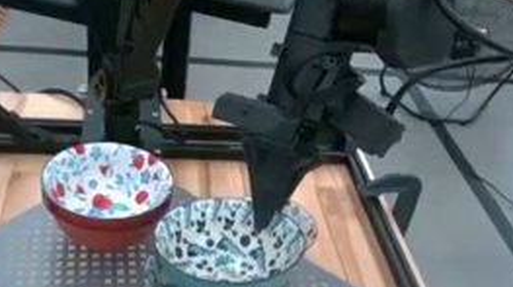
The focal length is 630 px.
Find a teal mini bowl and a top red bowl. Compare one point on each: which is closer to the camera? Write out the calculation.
Teal mini bowl: pixel (227, 262), depth ~ 50.1 cm
Top red bowl: pixel (106, 182), depth ~ 58.8 cm
Depths: 50.1 < 58.8
Answer: teal mini bowl
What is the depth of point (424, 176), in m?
2.51
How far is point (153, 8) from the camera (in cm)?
73.5
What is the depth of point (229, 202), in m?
0.54
